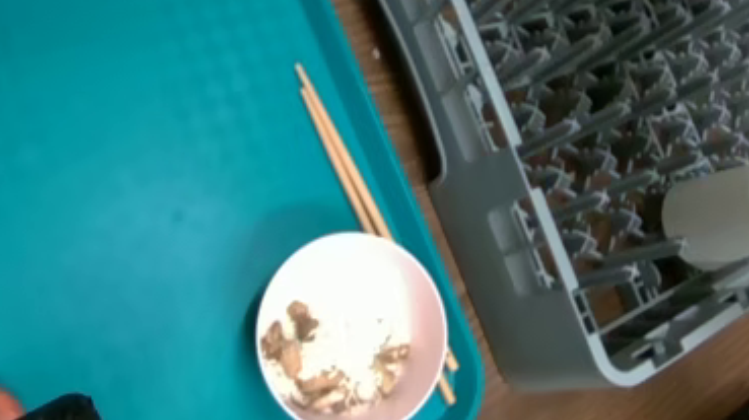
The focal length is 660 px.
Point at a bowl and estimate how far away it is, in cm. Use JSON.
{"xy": [350, 274], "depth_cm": 42.5}
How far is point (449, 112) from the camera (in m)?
0.447
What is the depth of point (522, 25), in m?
0.553
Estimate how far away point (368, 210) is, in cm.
45.7
